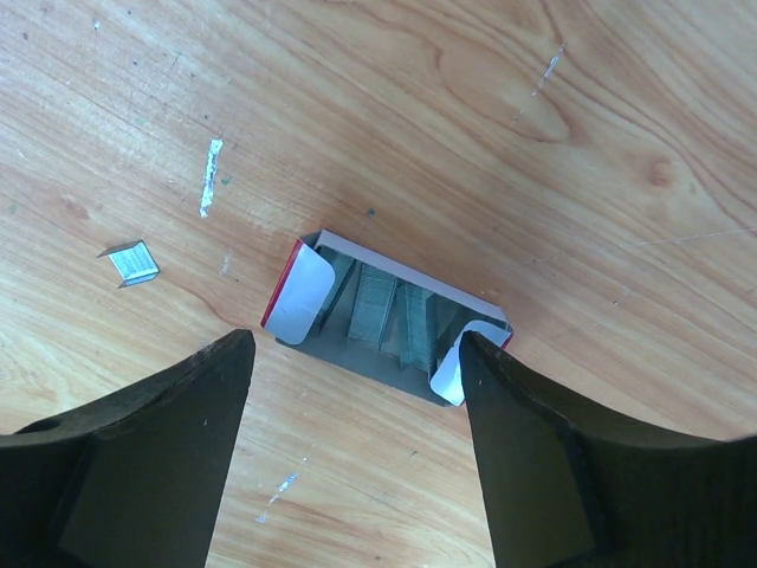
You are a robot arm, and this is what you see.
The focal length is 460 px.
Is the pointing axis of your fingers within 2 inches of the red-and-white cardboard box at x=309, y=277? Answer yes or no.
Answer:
yes
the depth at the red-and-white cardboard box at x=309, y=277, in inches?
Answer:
5 inches
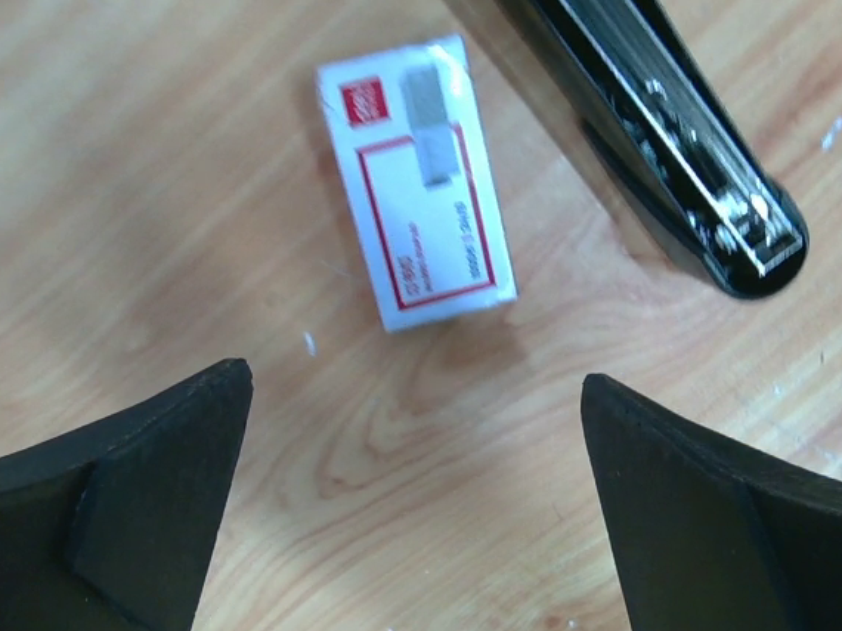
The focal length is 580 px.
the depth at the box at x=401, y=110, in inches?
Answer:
6 inches
